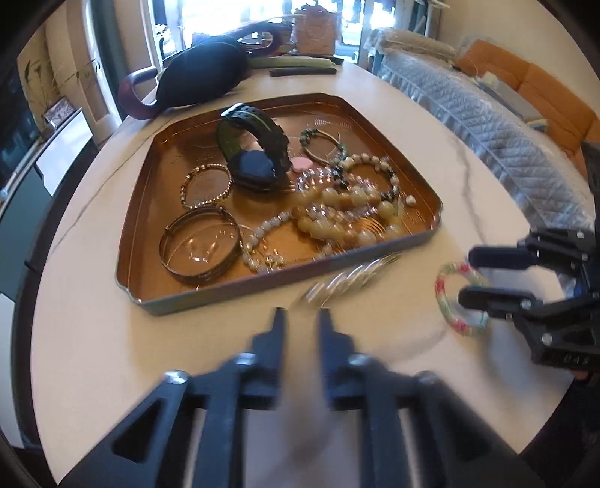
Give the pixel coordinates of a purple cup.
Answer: purple cup not found
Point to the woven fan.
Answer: can't see any woven fan
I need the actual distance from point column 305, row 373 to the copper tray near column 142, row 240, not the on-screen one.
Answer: 0.158 m
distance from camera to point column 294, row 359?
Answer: 0.119 m
